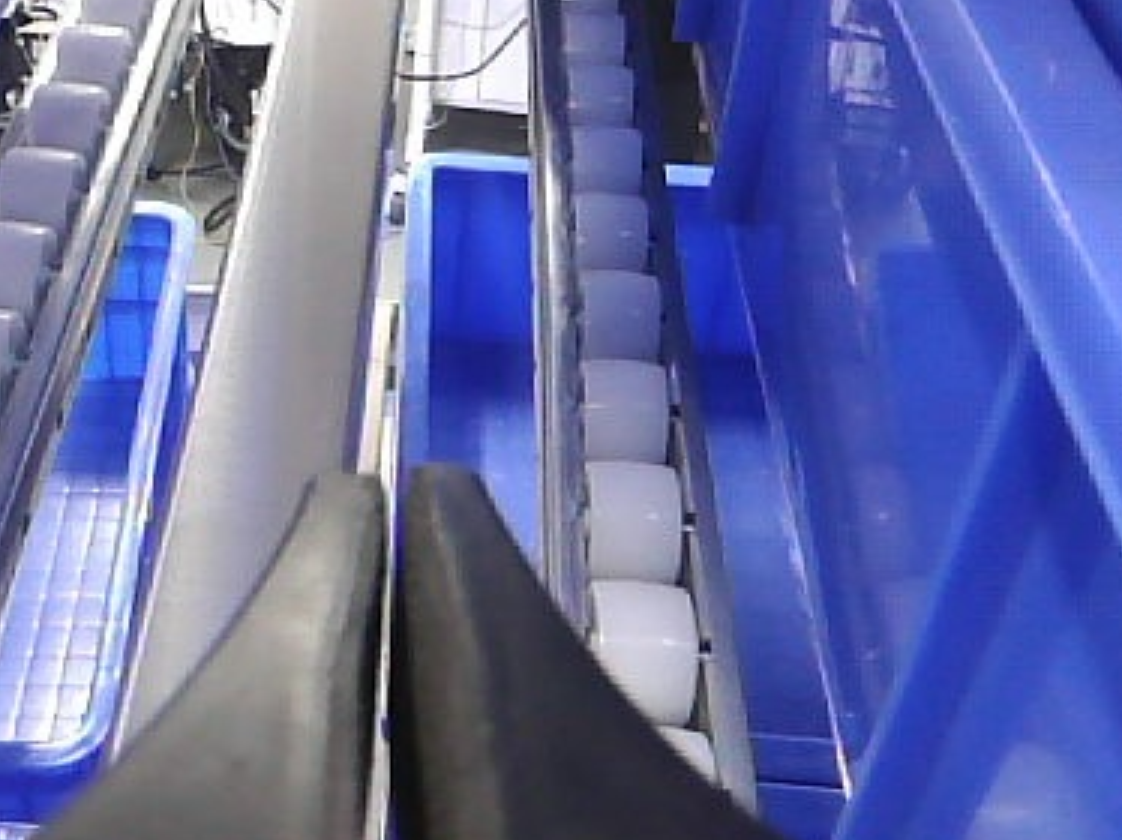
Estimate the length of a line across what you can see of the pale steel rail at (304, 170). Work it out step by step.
Real span ≈ 3.8 cm
Endpoints: (250, 159), (382, 188)
Apparent span = sqrt((382 - 250)^2 + (188 - 159)^2) = 135 px
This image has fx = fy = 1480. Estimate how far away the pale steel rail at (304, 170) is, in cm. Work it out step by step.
Depth = focal length * real span / apparent span = 1480 * 3.8 / 135 = 41.7 cm
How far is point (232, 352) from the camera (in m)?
0.353
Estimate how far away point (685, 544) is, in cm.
35.5
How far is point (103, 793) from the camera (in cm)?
7.0
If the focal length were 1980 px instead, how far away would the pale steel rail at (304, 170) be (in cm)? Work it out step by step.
Depth = focal length * real span / apparent span = 1980 * 3.8 / 135 = 55.7 cm
